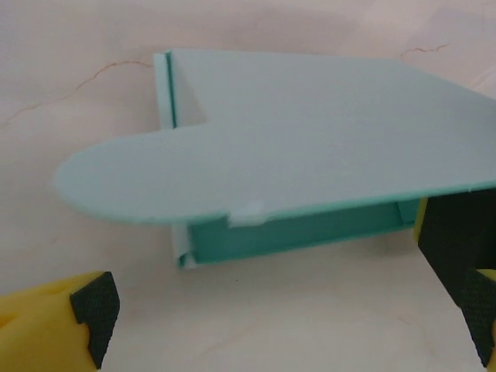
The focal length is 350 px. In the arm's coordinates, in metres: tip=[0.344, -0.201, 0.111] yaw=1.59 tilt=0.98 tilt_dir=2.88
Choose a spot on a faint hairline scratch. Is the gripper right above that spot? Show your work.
Faint hairline scratch: pixel (30, 107)
Where the gripper would land: (217, 311)
Error right in the image ≈ -0.106 m
Error up in the image ≈ 0.096 m
Image right, in the arm's axes = (cos(yaw), sin(yaw)) = (cos(1.59), sin(1.59)) = (-0.019, 1.000)
Image up, in the arm's axes = (-sin(yaw), cos(yaw)) = (-1.000, -0.019)
Move = error right × image right + error up × image up = -0.106 × (-0.019, 1.000) + 0.096 × (-1.000, -0.019) = (-0.094, -0.108) m
Goal = tip + move = (0.344, -0.201) + (-0.094, -0.108) = (0.250, -0.309) m
Length of the move = √((-0.094)² + (-0.108)²) = 0.143 m
Lined up (within 0.02 m)? 0.143 ≥ 0.02, so no
